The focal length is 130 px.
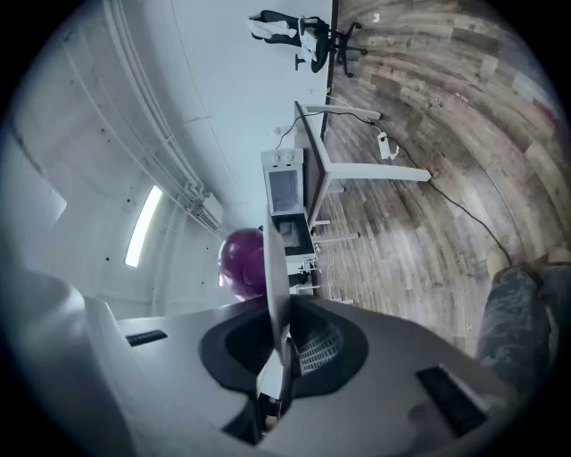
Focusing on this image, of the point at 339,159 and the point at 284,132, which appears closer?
the point at 284,132

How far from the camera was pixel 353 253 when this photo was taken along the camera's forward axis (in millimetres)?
1725

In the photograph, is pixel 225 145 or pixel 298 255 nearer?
pixel 298 255

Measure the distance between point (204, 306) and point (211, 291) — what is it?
1.656 feet

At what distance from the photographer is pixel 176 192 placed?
251.4cm

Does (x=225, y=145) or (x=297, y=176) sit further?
(x=225, y=145)

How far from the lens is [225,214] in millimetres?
4478

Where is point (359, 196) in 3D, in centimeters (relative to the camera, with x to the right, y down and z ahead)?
(86.1, -34.6, 145.2)

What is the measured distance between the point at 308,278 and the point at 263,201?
2.831 meters

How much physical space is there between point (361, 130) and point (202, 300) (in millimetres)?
4872

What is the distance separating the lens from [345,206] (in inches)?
73.10

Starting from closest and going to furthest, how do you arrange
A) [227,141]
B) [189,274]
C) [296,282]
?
[227,141] → [189,274] → [296,282]

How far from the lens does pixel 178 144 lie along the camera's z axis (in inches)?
80.88

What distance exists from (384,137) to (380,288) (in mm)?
1418

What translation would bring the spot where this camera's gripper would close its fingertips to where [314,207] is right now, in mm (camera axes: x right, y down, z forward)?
(164, -158, 637)

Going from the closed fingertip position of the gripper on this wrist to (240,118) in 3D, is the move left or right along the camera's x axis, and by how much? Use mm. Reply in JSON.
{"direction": "left", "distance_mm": 786}

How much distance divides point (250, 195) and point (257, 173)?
82.3 cm

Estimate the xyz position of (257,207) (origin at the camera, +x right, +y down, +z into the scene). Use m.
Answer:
(-0.943, -0.608, 4.289)

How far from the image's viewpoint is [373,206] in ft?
4.020

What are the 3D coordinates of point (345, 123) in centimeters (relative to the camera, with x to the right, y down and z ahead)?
(78.3, -135.9, 144.9)

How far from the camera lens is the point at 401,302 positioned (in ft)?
2.731

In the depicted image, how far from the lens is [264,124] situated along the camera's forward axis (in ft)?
6.725

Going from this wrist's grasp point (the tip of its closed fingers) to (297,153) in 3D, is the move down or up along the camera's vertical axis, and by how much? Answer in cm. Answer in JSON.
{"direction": "up", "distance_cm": 44.9}

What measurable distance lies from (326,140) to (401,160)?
1795 millimetres

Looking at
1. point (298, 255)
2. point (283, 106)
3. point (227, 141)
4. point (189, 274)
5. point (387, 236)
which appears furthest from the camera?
point (189, 274)

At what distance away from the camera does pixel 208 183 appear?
10.318 feet

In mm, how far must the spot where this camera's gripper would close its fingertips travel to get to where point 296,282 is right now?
4416
